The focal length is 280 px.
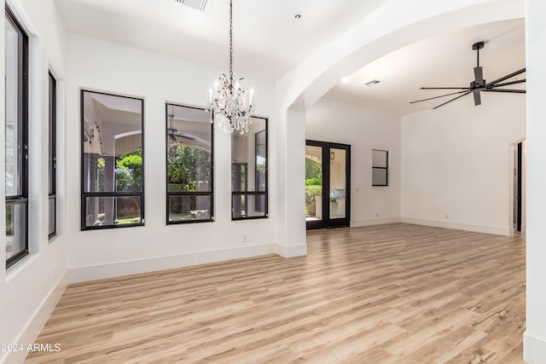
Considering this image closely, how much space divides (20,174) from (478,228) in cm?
899

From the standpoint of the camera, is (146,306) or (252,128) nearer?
(146,306)

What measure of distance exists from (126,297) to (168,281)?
0.56m

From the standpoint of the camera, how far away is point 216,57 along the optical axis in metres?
4.27

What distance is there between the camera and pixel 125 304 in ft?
9.67

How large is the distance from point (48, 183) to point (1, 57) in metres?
1.48

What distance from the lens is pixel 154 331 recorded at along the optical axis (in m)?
2.41

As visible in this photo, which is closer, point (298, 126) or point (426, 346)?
point (426, 346)

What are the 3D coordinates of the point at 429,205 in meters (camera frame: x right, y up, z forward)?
(4.69, -0.69, 8.29)

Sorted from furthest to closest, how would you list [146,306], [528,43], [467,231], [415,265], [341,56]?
[467,231] → [415,265] → [341,56] → [146,306] → [528,43]

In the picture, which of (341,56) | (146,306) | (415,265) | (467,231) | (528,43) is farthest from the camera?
(467,231)

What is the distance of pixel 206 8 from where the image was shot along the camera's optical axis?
10.3 ft

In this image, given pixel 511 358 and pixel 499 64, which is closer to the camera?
pixel 511 358

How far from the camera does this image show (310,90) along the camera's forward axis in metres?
4.40

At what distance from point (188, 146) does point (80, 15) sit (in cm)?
204

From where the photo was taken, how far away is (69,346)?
7.15 ft

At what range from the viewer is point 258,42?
3.86 m

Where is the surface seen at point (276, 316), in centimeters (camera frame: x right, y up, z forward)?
(4, -130, 266)

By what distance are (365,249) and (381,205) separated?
364 centimetres

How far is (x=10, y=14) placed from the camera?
2.08 metres

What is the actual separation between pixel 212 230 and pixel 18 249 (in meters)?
2.53

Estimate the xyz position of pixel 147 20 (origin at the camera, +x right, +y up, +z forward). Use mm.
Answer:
(-1527, 1967, 3359)

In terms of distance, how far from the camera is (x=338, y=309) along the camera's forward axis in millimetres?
2814
